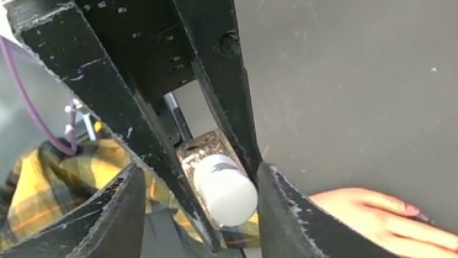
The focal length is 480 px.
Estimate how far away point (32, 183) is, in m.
0.56
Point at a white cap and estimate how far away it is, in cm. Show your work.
Location: (229, 194)
Opposite edges: (208, 155), (243, 221)
Apparent size = sqrt((243 - 208)**2 + (221 - 155)**2) = 75 px
Physical size ~ 2.7 cm
Depth = focal length * physical size / apparent size = 480 * 2.7 / 75 = 17.3 cm
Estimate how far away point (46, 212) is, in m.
0.55
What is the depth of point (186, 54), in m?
0.22
